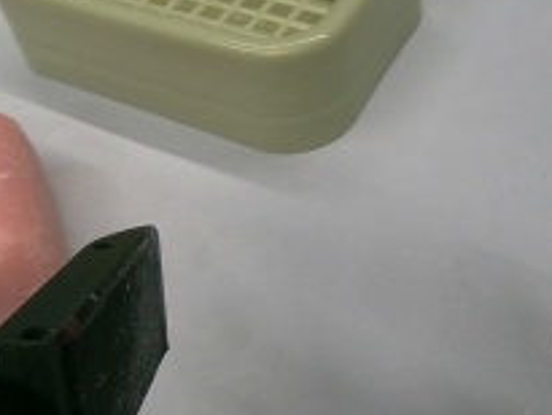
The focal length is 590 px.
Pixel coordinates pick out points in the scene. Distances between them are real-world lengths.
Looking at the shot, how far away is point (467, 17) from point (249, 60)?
86 millimetres

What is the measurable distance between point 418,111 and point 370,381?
82 millimetres

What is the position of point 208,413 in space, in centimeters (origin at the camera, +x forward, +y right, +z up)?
(12.6, -1.4, -4.5)

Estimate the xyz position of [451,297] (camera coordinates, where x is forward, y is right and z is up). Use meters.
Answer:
(0.133, 0.041, -0.021)

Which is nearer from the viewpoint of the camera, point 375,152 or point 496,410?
point 496,410

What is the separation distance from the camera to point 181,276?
0.148 metres

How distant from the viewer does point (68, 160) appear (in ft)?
0.581

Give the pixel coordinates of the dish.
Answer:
(214, 12)

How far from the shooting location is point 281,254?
5.79 inches

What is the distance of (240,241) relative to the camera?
151mm

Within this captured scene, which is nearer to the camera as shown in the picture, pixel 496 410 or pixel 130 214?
pixel 496 410

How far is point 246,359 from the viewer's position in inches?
5.18

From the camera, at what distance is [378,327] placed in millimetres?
132

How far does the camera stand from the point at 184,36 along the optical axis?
0.154m

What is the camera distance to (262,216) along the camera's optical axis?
0.155 metres

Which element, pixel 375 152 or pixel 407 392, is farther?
pixel 375 152

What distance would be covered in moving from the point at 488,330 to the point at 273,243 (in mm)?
56

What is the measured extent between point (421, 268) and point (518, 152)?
46mm
